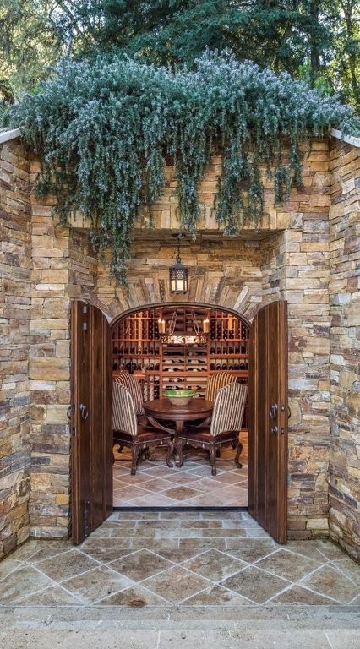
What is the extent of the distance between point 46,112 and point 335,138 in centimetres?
224

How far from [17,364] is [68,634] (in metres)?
1.91

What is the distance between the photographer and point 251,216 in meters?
3.70

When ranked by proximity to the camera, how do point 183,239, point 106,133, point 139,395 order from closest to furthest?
point 106,133
point 183,239
point 139,395

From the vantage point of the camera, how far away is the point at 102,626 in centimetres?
258

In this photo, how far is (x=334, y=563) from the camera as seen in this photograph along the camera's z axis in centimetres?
332

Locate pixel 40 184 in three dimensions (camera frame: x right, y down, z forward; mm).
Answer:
(-1114, -1121, 3629)

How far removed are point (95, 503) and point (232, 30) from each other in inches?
208

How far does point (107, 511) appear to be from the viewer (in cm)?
410

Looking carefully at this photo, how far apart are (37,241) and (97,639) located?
283 cm

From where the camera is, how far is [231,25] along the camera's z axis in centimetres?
517

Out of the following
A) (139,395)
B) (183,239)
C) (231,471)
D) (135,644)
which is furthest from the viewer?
(139,395)

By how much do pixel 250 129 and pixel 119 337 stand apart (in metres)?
4.86

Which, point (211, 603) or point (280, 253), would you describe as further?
point (280, 253)

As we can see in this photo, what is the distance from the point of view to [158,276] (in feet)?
14.8

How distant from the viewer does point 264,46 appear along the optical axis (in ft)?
18.1

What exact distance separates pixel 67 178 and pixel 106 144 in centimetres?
44

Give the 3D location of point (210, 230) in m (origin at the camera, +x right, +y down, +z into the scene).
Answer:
(0.25, -0.79, 3.80)

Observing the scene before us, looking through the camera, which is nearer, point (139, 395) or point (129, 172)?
point (129, 172)

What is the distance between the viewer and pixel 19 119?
11.4 ft

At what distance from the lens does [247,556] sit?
134 inches

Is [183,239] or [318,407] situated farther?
[183,239]

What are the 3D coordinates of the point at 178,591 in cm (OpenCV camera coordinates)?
(-1, 173, 293)
